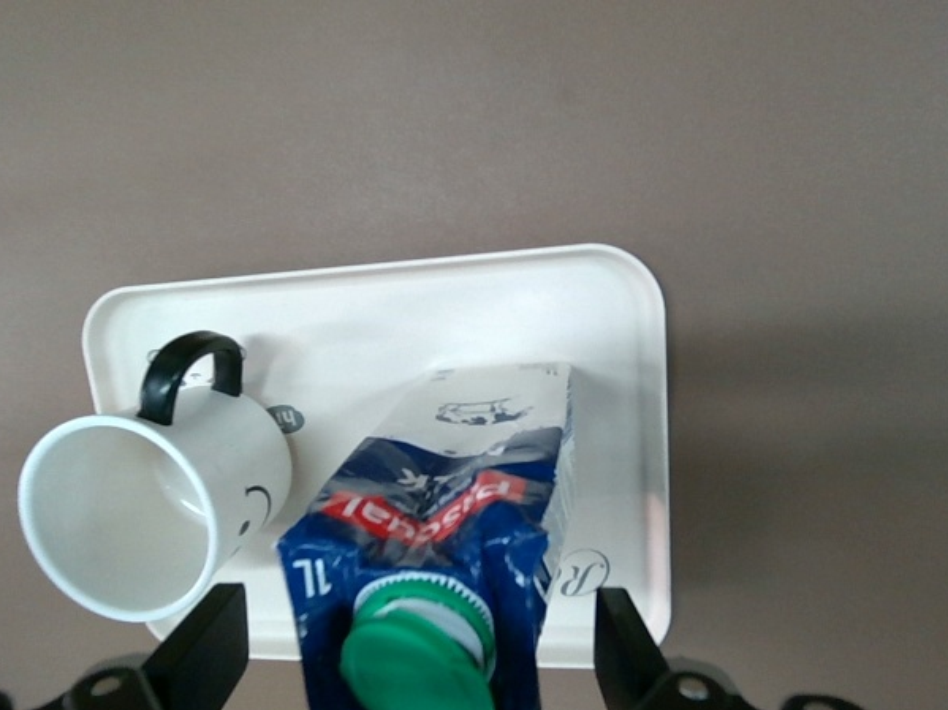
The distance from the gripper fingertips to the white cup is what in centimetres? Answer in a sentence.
From the fingertips, the distance to the white cup comes to 22.5 centimetres.

